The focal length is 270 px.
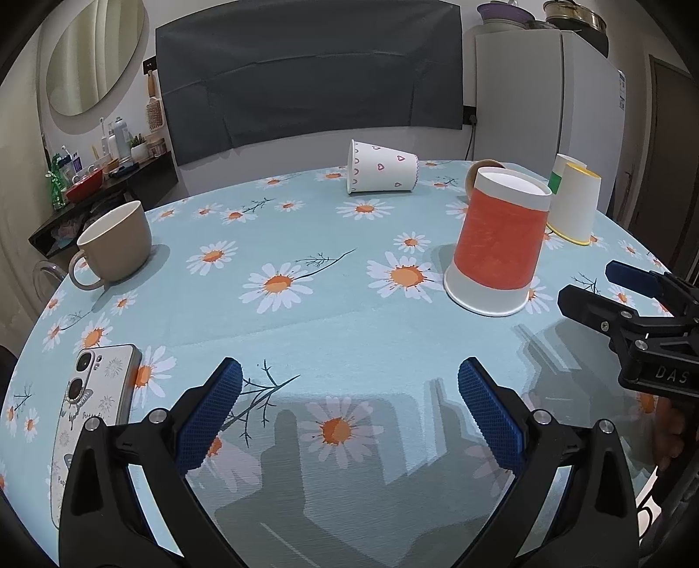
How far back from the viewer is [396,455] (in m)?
0.110

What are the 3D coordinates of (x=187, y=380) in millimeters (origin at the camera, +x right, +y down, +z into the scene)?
(-104, 62, 145)

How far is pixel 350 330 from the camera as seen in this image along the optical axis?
0.175 m

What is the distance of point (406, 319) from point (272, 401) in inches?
4.00

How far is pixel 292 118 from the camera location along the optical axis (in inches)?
31.67

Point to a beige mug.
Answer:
(116,246)

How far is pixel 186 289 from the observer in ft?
0.713

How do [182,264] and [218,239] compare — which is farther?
[218,239]

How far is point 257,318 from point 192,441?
12.8 cm

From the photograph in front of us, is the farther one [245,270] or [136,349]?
[245,270]

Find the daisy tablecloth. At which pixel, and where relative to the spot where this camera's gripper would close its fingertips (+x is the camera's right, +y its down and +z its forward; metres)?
[305, 315], offset (-0.030, -0.013, 0.057)

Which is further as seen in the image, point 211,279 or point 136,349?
point 211,279

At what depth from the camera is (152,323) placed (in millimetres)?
184

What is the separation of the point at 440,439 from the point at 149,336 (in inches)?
8.65

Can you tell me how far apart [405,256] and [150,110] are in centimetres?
104.9

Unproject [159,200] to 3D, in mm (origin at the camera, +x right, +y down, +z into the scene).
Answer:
(-625, -280, 699)

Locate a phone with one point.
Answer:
[90, 411]

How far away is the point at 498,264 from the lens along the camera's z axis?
15.3 cm

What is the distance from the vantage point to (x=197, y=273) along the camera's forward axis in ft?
0.774

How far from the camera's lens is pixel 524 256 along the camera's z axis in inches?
5.77
